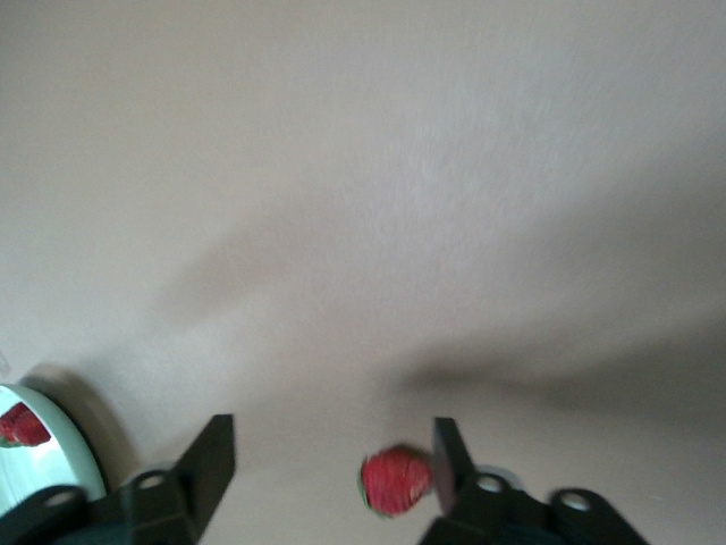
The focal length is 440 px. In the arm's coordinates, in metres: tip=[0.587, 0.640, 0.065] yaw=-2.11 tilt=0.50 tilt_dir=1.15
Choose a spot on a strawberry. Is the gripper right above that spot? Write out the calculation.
Strawberry: at (394, 477)
Going straight down, the gripper lands at: (402, 375)
Offset right in the picture ≈ 0.004 m
Offset up in the picture ≈ -0.043 m
Picture right, in the arm's axes = (cos(yaw), sin(yaw)) = (cos(-2.11), sin(-2.11)) = (-0.513, -0.858)
Picture up, in the arm's axes = (-sin(yaw), cos(yaw)) = (0.858, -0.513)
Move = offset right * picture right + offset up * picture up = 0.004 * (-0.513, -0.858) + (-0.043) * (0.858, -0.513) = (-0.039, 0.019) m
Goal = tip + move = (0.587, 0.640) + (-0.039, 0.019) = (0.548, 0.659) m
Distance to move = sqrt((-0.039)^2 + 0.019^2) = 0.043 m
Lined up (within 0.02 m)? 0.043 >= 0.02, so no
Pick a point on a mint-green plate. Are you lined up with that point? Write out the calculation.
Mint-green plate: at (64, 460)
Going straight down, the gripper lands at: (402, 375)
Offset right in the picture ≈ -0.295 m
Offset up in the picture ≈ -0.123 m
Picture right, in the arm's axes = (cos(yaw), sin(yaw)) = (cos(-2.11), sin(-2.11)) = (-0.513, -0.858)
Picture up, in the arm's axes = (-sin(yaw), cos(yaw)) = (0.858, -0.513)
Move = offset right * picture right + offset up * picture up = -0.295 * (-0.513, -0.858) + (-0.123) * (0.858, -0.513) = (0.046, 0.316) m
Goal = tip + move = (0.587, 0.640) + (0.046, 0.316) = (0.633, 0.956) m
Distance to move = sqrt(0.046^2 + 0.316^2) = 0.319 m
Lined up (within 0.02 m)? 0.319 >= 0.02, so no
